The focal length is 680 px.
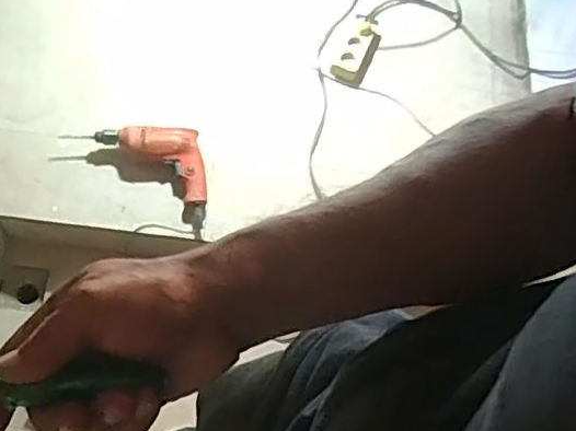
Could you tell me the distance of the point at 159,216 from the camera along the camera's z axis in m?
1.40

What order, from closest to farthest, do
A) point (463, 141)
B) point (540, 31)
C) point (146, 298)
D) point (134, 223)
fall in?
point (146, 298) < point (463, 141) < point (134, 223) < point (540, 31)

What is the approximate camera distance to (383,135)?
5.593ft

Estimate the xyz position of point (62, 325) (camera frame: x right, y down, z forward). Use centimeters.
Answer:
(-11.9, 5.8, 34.8)

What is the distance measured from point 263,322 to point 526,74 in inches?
55.77

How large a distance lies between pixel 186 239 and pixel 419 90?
25.99 inches

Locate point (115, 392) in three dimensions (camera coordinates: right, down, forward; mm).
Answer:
(-93, 95, 354)

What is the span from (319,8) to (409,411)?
5.314ft

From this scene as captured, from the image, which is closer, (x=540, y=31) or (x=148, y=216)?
(x=148, y=216)

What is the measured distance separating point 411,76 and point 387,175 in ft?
4.26

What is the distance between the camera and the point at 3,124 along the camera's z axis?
1.42 meters

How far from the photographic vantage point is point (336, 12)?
1846 millimetres

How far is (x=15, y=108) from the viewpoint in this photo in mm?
1459

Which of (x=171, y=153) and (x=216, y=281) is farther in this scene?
(x=171, y=153)

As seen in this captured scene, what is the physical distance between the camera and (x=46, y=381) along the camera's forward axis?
1.168 feet

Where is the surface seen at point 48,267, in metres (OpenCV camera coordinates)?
(-0.515, 0.111, 1.418)

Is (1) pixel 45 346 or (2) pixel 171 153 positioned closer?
(1) pixel 45 346

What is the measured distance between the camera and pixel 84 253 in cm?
140.4

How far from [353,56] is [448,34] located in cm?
25.0

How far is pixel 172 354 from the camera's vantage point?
1.207ft

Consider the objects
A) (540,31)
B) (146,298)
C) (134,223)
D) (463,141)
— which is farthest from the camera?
(540,31)

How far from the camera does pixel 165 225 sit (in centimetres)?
138.7

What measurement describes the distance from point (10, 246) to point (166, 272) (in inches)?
45.21
